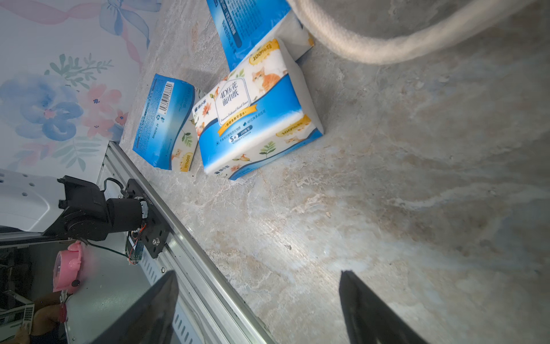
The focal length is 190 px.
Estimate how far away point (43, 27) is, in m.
0.419
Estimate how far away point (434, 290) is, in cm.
16.0
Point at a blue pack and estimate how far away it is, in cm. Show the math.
Position in the image: (165, 142)
Opposite edges: (158, 167), (183, 81)
Span in the image = sqrt((183 - 158)^2 + (167 - 81)^2) = 90 px
True span: about 13.1 cm
Depth = focal length * true span / span in the image = 190 * 13.1 / 90 = 27.7 cm
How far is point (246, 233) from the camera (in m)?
0.270
